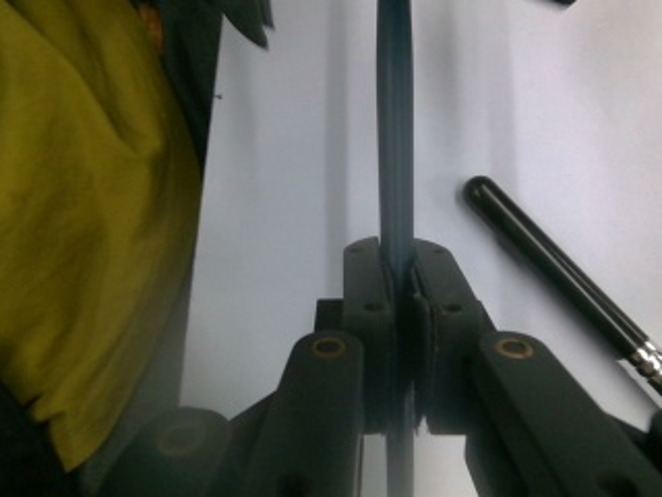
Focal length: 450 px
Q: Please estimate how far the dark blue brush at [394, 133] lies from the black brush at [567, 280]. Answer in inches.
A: Estimated: 3.4 inches.
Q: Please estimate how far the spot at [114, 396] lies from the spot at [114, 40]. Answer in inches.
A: Estimated: 8.1 inches.
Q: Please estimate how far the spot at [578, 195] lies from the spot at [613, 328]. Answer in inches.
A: Estimated: 1.9 inches.
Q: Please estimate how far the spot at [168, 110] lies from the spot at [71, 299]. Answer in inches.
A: Estimated: 4.6 inches.
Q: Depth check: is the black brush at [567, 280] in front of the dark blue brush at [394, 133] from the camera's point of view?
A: no
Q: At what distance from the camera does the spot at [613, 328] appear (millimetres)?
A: Approximately 135 millimetres.
